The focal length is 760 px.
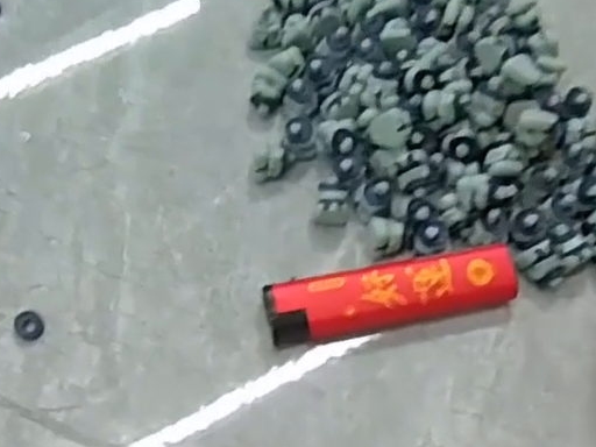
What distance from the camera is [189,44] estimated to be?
0.914 feet

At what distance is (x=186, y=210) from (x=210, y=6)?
81 millimetres

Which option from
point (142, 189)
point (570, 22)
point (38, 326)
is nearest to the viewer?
point (38, 326)

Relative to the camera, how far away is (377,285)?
0.771ft

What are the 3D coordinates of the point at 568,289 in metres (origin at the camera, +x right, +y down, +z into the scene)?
(0.087, 0.022, 0.249)

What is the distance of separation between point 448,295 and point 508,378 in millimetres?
32

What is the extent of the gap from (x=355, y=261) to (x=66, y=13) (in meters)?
0.139

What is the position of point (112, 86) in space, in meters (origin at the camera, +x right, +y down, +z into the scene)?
(-0.065, -0.047, 0.270)

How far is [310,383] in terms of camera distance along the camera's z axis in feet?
0.755

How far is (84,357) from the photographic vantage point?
228mm

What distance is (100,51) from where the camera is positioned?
0.902ft

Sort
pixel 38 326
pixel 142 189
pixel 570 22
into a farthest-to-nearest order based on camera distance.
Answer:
pixel 570 22, pixel 142 189, pixel 38 326

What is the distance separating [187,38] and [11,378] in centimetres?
13.4

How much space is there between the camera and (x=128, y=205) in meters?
0.251

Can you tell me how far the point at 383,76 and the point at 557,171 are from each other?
0.064m

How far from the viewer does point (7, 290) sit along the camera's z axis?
0.236 meters

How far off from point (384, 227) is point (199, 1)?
0.368ft

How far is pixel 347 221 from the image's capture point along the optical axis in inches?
9.99

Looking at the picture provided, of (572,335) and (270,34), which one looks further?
(270,34)

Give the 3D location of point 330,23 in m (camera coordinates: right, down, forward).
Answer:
(0.011, -0.068, 0.274)

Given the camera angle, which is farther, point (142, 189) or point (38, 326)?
point (142, 189)

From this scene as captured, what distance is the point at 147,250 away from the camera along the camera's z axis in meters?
0.245
